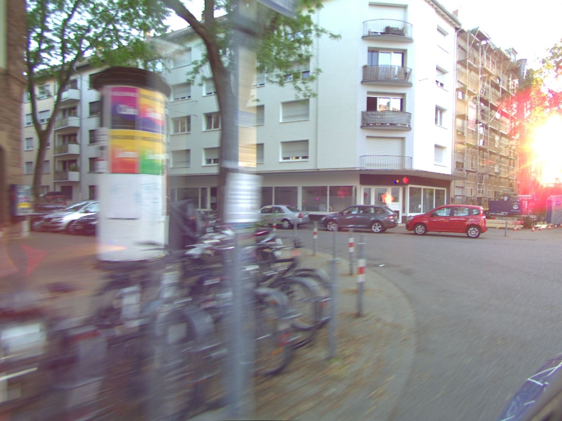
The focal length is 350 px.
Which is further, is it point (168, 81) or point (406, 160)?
point (406, 160)

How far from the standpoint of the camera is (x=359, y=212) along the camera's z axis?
19133mm

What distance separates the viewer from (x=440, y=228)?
1754cm

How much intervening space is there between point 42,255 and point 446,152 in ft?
88.4

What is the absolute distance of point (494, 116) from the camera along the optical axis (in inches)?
1360

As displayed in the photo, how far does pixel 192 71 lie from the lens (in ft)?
4.56

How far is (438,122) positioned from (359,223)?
11.7m

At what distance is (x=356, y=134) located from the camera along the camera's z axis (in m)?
22.5

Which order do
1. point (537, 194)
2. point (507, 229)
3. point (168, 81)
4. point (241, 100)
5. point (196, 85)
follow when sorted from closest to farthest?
1. point (196, 85)
2. point (168, 81)
3. point (241, 100)
4. point (507, 229)
5. point (537, 194)

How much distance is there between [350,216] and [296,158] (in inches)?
284

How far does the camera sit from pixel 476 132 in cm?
3113

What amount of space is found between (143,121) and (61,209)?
12.3 metres

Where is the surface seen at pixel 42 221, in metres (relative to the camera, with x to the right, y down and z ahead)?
(-10.82, 0.50, 15.14)

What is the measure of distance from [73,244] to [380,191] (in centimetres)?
2317

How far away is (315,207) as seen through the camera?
24.1 metres

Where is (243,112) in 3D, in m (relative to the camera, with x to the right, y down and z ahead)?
(-0.24, -0.60, 2.21)

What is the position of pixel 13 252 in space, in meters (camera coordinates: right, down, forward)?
(-6.77, 1.01, 8.40)

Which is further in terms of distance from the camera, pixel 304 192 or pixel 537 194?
pixel 537 194

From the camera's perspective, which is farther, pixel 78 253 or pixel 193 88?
pixel 78 253

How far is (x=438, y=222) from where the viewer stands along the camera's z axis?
17.5 meters

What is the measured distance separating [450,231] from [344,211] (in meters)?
5.71

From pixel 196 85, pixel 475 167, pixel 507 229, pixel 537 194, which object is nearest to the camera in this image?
pixel 196 85

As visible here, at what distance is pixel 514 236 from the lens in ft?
55.5
